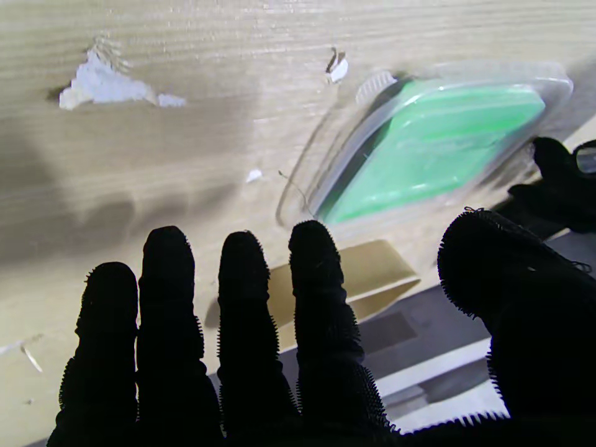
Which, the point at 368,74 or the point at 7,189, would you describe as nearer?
the point at 7,189

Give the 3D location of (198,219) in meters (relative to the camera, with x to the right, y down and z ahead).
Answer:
(-0.051, -0.002, 0.170)

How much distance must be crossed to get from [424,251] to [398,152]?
265 mm

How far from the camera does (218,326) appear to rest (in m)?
0.333

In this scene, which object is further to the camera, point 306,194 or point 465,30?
point 306,194

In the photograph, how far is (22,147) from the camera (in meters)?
0.098

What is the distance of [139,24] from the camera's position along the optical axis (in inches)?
3.38

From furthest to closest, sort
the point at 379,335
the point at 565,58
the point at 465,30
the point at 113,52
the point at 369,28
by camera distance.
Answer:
the point at 379,335, the point at 565,58, the point at 465,30, the point at 369,28, the point at 113,52

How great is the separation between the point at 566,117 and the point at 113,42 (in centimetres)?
30.6

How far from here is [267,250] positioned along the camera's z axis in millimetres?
236

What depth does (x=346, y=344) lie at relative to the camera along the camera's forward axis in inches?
4.22

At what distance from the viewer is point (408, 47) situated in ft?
0.448

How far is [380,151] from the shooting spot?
0.189m

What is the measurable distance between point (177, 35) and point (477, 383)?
0.685m

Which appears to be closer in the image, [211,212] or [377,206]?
[211,212]

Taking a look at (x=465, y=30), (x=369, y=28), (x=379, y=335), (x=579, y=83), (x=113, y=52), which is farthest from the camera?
(x=379, y=335)

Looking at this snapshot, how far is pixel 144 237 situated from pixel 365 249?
0.203 meters

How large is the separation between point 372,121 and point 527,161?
0.222m

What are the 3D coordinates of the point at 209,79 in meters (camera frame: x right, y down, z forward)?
(-0.029, -0.047, 0.109)

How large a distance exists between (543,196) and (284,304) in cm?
21.9

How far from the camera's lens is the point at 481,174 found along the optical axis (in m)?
0.289

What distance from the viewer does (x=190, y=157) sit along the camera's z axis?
0.133m

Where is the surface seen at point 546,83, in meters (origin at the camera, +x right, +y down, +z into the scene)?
(0.144, -0.082, 0.209)
